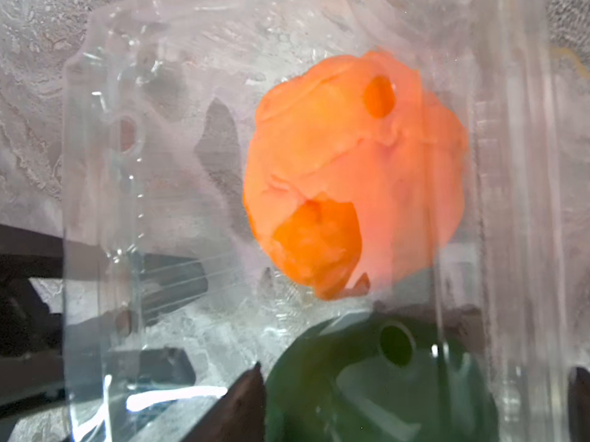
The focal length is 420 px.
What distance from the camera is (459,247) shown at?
141 millimetres

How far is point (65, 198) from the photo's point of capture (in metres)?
0.270

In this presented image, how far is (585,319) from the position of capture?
0.121 m

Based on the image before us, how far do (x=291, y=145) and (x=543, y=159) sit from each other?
8.2 cm

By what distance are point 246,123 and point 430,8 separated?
0.093 meters

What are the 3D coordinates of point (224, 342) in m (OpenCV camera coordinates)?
(-0.028, 0.049, 0.213)

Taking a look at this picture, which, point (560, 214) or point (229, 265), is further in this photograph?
point (229, 265)

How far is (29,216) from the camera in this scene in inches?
11.48

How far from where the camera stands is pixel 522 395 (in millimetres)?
134

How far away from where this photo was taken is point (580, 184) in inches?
4.57

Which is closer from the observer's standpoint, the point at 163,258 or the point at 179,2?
the point at 179,2

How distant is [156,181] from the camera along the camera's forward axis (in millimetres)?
229

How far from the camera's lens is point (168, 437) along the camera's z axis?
0.234m

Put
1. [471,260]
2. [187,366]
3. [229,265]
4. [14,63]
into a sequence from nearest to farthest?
[471,260], [229,265], [187,366], [14,63]

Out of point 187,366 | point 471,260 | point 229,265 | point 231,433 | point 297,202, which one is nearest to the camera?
point 231,433

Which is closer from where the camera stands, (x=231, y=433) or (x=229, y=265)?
(x=231, y=433)

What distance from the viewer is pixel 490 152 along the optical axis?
13.2 centimetres

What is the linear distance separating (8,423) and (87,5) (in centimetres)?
19.1

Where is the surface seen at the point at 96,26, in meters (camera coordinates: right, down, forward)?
(-0.101, -0.098, 0.245)

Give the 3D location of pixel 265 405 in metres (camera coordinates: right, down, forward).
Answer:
(-0.005, 0.039, 0.108)

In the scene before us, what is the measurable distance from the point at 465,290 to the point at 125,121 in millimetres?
187

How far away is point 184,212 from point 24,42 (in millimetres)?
153

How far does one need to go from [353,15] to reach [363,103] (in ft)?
0.220
